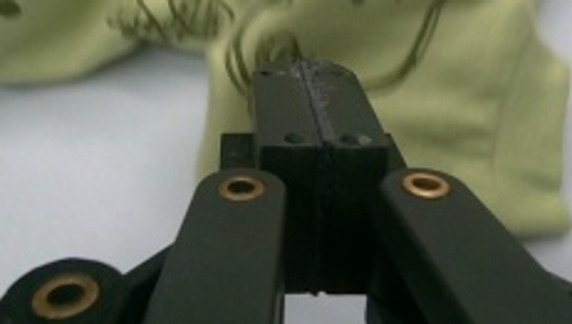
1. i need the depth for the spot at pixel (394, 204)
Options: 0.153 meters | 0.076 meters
0.076 meters
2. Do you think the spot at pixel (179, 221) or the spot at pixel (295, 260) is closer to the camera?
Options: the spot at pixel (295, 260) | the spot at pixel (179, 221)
the spot at pixel (295, 260)
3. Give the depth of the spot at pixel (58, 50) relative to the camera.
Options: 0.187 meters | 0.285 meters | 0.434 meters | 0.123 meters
0.187 meters
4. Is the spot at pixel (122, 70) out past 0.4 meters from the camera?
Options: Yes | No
No
